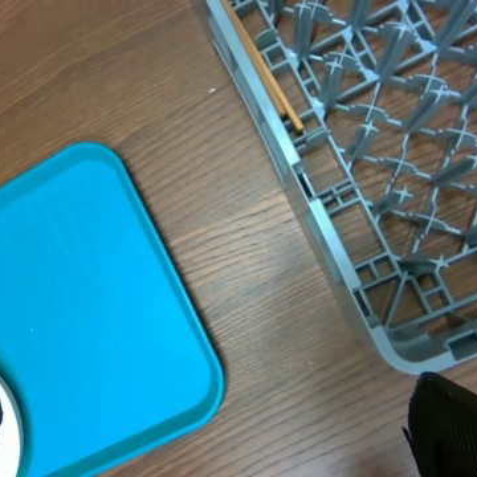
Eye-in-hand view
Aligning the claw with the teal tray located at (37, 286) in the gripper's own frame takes 17.7 centimeters left and 16.5 centimeters down.
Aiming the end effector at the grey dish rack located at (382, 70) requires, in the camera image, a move up.
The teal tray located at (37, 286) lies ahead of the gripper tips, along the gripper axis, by 31.7 centimeters.
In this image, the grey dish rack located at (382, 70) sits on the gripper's right.
